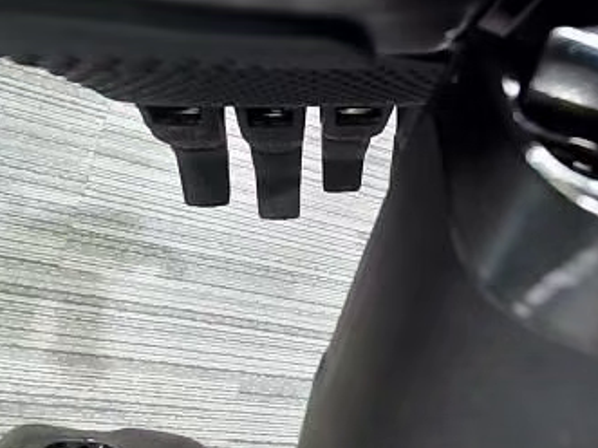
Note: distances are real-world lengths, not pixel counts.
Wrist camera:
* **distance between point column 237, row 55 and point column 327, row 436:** 7.9 cm.
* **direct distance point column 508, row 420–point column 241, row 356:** 53.1 cm.
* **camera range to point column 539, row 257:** 7.4 cm.
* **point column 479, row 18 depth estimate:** 6.6 cm.
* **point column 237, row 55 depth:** 7.3 cm.
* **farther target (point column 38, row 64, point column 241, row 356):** Point column 241, row 356.
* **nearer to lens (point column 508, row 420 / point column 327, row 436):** Point column 508, row 420.
